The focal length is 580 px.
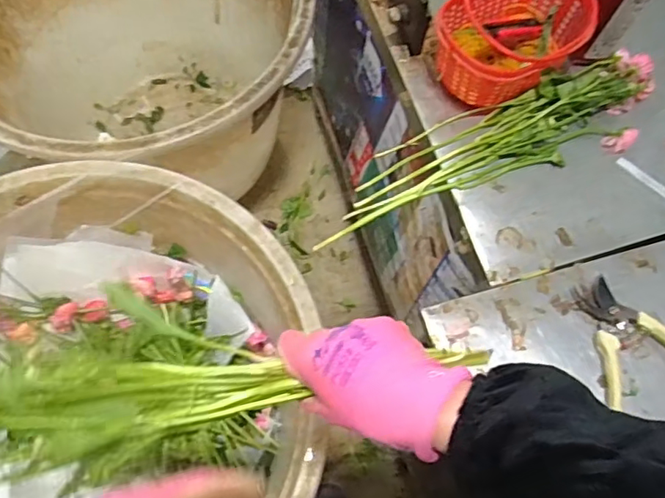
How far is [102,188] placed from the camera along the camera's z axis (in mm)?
980

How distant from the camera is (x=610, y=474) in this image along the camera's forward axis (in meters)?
0.321

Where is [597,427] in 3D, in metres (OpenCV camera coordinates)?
(0.158, 0.107, 0.344)

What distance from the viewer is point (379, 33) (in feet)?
2.718

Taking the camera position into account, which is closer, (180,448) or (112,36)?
(180,448)

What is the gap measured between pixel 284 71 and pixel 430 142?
1.321ft

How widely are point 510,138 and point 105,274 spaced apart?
790 mm

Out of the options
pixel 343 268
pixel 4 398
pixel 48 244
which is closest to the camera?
pixel 4 398

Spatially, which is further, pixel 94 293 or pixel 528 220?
pixel 94 293

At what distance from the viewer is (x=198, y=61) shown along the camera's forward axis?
1.725m

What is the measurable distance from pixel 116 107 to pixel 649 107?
4.620ft

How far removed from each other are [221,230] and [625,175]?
60.7 centimetres

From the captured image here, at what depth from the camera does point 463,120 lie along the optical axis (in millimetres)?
761

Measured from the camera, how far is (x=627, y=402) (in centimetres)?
62.4

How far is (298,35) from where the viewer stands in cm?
108.1

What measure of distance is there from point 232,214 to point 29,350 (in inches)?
18.96

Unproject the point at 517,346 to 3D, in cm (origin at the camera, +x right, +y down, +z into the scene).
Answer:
(21.0, 11.0, 65.0)

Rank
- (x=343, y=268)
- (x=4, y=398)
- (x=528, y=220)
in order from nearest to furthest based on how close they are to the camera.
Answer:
(x=4, y=398) → (x=528, y=220) → (x=343, y=268)

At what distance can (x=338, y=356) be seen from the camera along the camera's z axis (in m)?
0.380

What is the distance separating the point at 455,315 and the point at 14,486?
73.7 cm

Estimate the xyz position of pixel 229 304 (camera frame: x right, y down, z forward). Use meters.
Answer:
(-0.203, 0.109, 1.150)

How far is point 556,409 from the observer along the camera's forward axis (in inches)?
13.77
